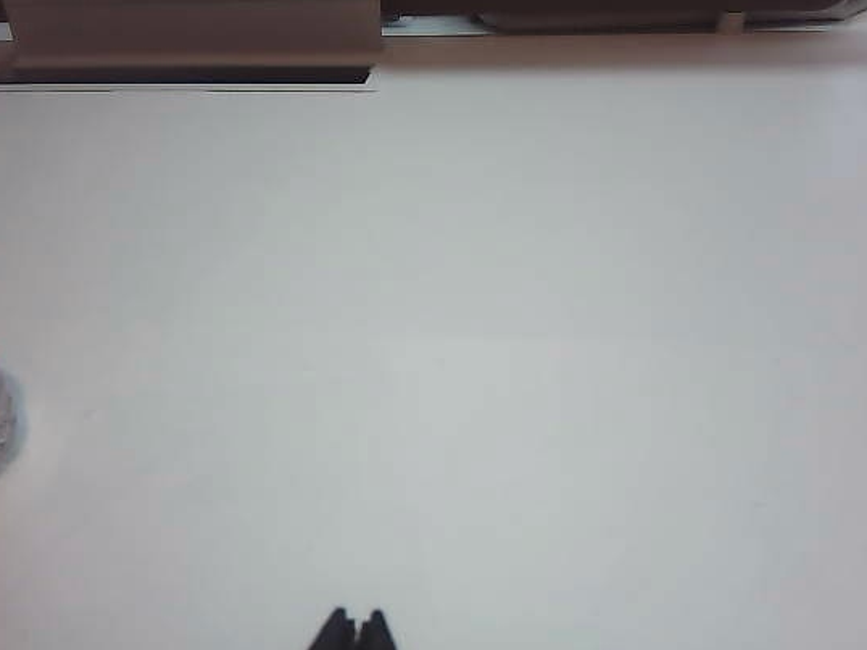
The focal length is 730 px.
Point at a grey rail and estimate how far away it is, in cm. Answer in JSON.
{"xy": [194, 29], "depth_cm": 69.6}
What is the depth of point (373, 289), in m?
0.370
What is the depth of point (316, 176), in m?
0.478
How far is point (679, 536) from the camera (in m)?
0.244
